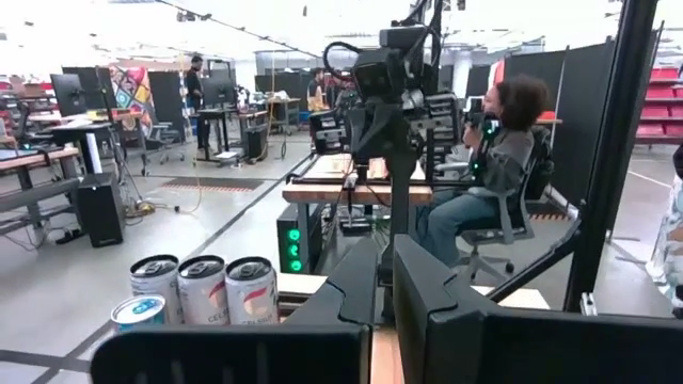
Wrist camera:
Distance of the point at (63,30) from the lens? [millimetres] 4393 millimetres
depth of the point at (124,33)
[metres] 4.876 metres
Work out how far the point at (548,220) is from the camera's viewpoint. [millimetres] 3401 millimetres
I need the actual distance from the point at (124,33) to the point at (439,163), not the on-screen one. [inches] 196.3 inches
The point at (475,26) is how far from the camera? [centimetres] 490.4 centimetres
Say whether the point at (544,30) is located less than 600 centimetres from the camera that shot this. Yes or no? Yes
